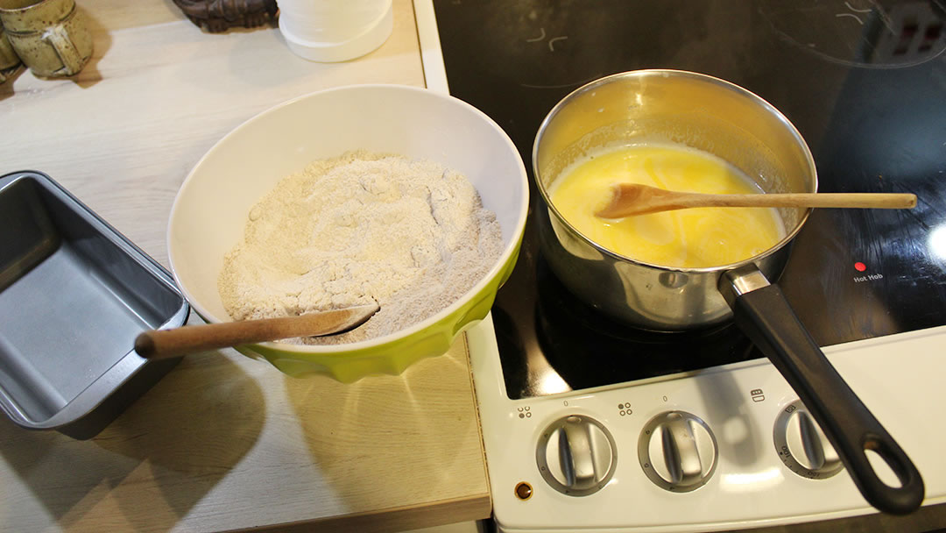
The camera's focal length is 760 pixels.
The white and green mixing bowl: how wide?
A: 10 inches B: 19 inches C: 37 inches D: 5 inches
A
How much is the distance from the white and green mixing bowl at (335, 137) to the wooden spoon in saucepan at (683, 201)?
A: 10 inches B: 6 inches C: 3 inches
A
